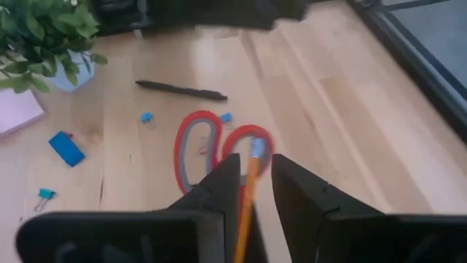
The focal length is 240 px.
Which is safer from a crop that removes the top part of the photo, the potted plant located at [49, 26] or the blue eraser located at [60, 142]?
The blue eraser

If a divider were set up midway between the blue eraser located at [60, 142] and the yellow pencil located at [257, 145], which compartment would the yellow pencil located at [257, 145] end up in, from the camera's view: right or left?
Right

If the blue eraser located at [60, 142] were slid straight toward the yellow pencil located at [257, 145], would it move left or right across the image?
Right

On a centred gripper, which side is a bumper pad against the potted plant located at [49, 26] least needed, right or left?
Right

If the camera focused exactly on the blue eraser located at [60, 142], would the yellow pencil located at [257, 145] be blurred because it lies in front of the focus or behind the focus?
In front of the focus

